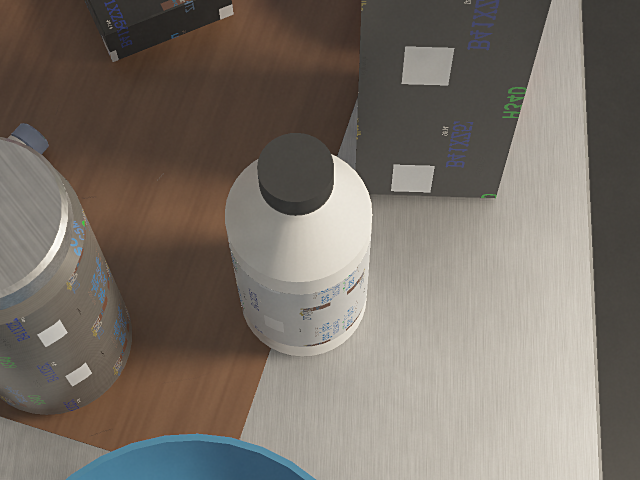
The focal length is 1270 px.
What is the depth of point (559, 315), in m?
0.62
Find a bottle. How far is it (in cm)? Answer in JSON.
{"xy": [300, 245], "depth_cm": 51.2}
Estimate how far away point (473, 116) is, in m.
0.57
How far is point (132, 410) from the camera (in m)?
0.61
